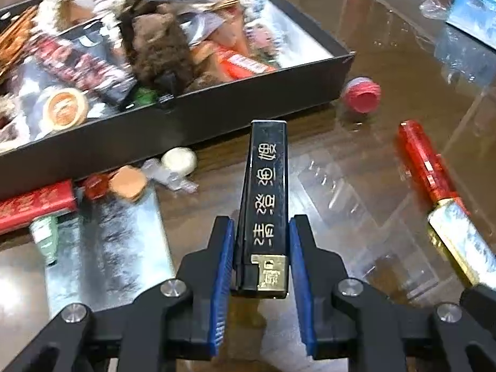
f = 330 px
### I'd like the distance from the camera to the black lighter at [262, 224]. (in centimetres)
12.0

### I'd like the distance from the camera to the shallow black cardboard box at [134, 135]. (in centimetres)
16.5

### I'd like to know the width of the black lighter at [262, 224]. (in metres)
0.018

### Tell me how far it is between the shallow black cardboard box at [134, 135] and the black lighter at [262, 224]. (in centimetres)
8.8

